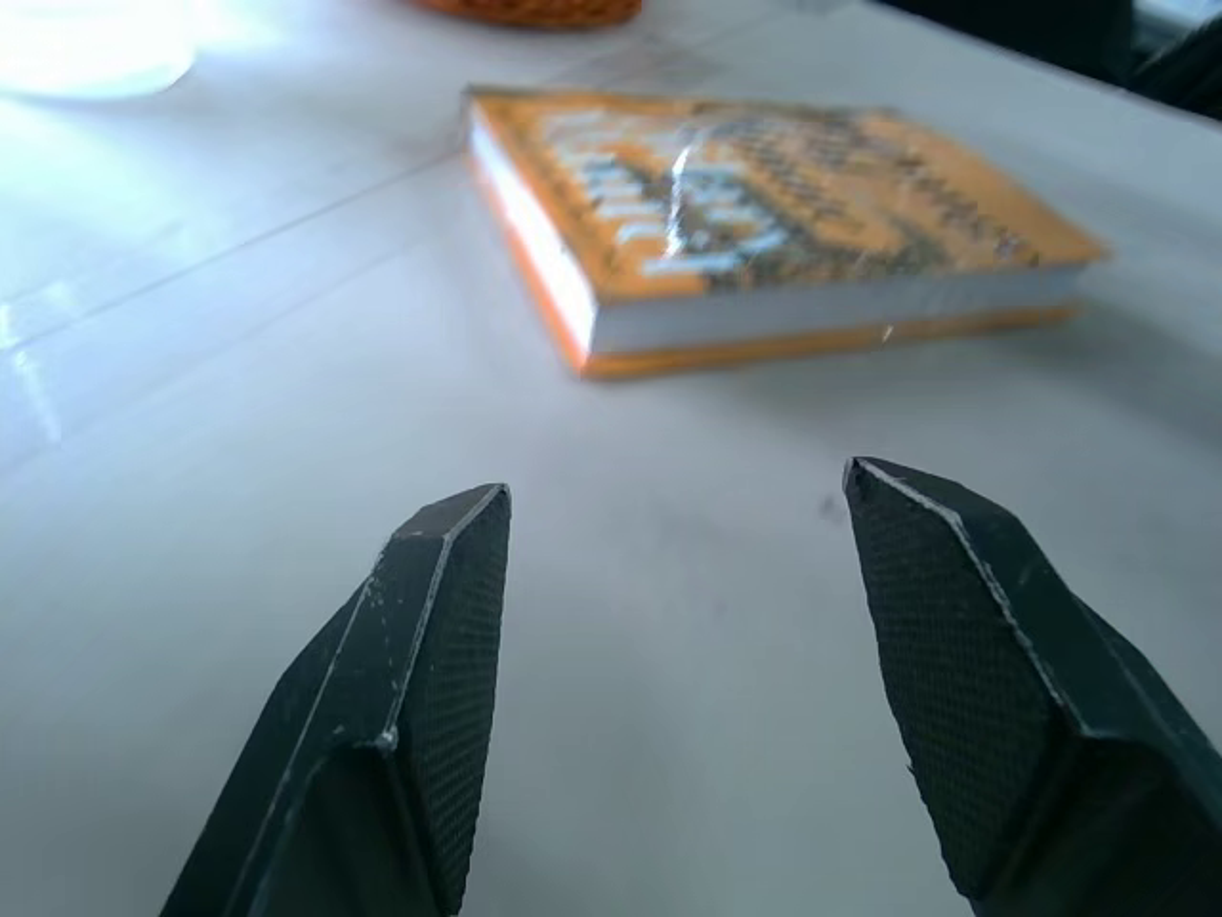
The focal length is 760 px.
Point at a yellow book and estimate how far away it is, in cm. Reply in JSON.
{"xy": [764, 213], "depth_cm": 27.3}
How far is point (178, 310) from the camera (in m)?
0.233
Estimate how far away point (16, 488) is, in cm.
17.7
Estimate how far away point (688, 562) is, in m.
0.189
